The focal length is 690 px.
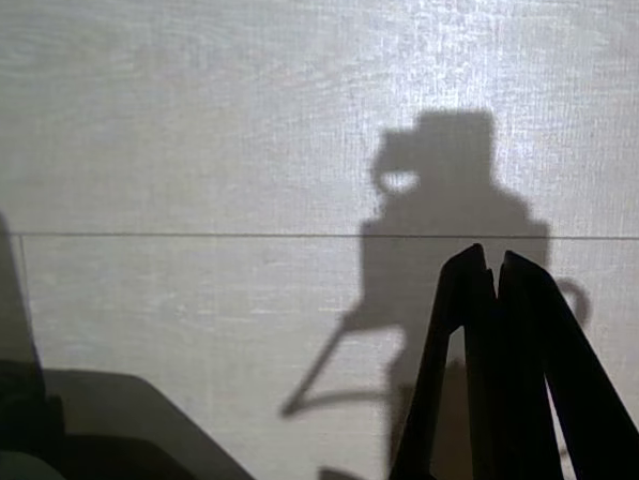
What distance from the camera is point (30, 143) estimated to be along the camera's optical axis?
0.530m

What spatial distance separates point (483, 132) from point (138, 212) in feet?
0.822

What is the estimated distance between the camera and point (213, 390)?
0.534 metres

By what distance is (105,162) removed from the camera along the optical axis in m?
0.522

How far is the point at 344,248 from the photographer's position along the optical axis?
50.1 centimetres

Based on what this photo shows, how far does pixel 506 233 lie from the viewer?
18.85 inches

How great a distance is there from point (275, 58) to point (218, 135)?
6.6 cm

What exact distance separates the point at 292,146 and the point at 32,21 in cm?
19.2

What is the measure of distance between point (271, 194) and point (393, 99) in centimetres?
10.9

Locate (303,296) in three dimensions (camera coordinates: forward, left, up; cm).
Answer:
(51.1, 1.0, -4.1)

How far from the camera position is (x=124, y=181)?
20.56 inches

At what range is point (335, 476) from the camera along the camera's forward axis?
1.729ft

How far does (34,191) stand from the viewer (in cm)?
53.4

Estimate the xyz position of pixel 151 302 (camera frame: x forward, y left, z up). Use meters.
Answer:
(0.532, 0.120, -0.047)

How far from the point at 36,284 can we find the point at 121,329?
0.068m

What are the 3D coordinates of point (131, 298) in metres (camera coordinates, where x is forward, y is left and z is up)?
(0.534, 0.135, -0.044)

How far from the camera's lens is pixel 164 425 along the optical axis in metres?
0.545

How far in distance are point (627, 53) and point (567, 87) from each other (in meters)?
0.046
